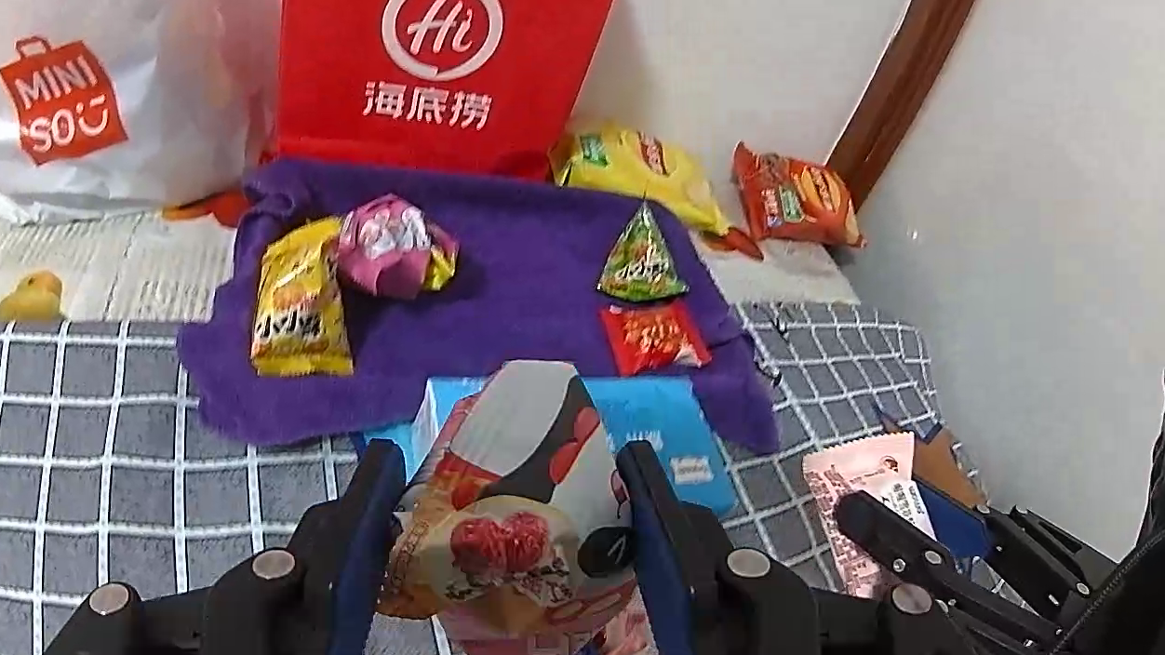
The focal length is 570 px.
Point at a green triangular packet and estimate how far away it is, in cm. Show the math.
Location: (644, 259)
Endpoints: (598, 280), (668, 247)
Apparent size = √((668 - 598)² + (280 - 247)²) = 77 px
Real size ≈ 6.0 cm
Distance from the camera = focal length · real size / apparent size = 570 · 6.0 / 77 = 44.4 cm
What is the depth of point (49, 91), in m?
0.27
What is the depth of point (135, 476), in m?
0.25
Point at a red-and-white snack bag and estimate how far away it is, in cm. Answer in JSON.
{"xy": [509, 501], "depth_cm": 9.1}
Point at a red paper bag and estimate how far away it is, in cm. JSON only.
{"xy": [448, 26], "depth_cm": 36.2}
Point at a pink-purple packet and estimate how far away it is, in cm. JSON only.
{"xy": [388, 245], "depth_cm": 31.7}
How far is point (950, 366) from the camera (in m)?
0.54
